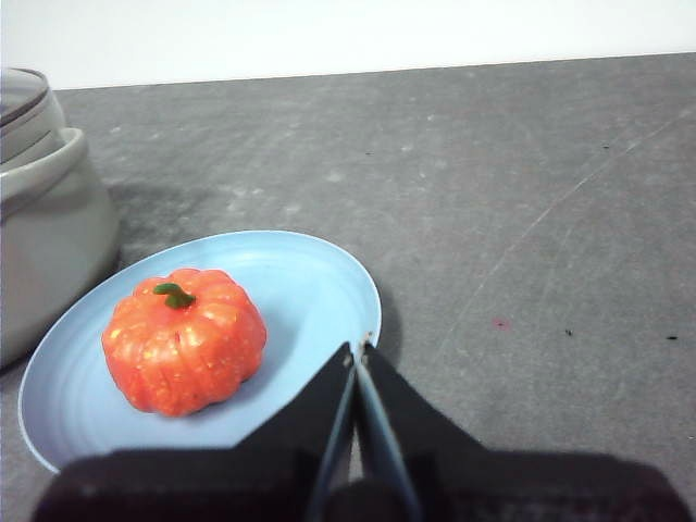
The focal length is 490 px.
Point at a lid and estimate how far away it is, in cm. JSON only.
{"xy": [29, 84], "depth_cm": 33.5}
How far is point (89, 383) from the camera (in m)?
0.29
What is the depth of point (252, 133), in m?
0.59
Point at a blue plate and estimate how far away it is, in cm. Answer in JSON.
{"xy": [315, 296], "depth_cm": 32.5}
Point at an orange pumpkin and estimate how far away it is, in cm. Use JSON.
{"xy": [182, 342], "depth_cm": 23.6}
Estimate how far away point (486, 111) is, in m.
0.56
